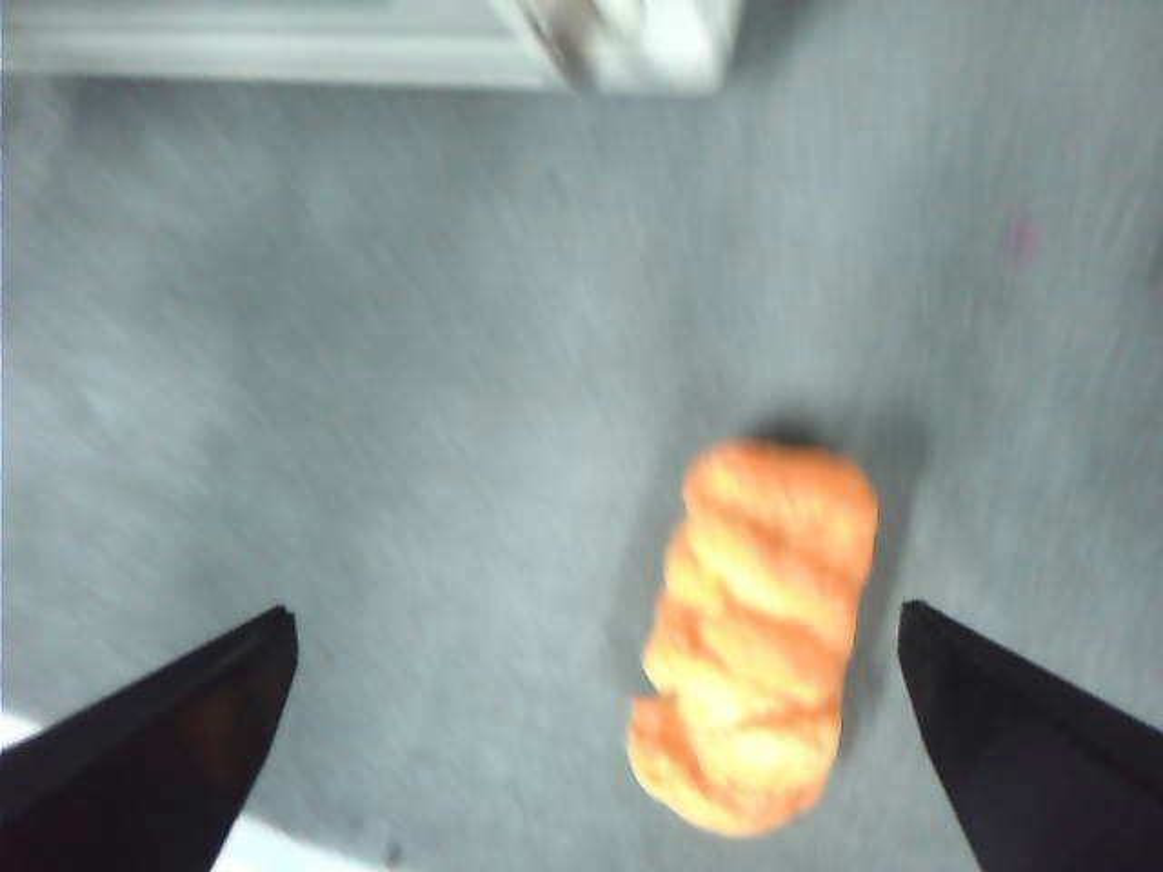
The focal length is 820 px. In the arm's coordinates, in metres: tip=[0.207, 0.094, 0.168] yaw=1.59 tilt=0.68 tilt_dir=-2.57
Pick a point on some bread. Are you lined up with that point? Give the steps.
Bread: pixel (755, 636)
Going straight down, the gripper lands at: (759, 614)
Offset right in the image ≈ -0.002 m
Offset up in the image ≈ -0.006 m
Image right, in the arm's axes = (cos(yaw), sin(yaw)) = (cos(1.59), sin(1.59)) = (-0.019, 1.000)
Image up, in the arm's axes = (-sin(yaw), cos(yaw)) = (-1.000, -0.019)
Move = offset right × image right + offset up × image up = -0.002 × (-0.019, 1.000) + (-0.006) × (-1.000, -0.019) = (0.006, -0.002) m
New position = tip + move = (0.207, 0.094) + (0.006, -0.002) = (0.213, 0.092) m
Distance to move = √(0.006² + (-0.002)²) = 0.006 m
Lined up (within 0.02 m)? 0.006 < 0.02, so yes
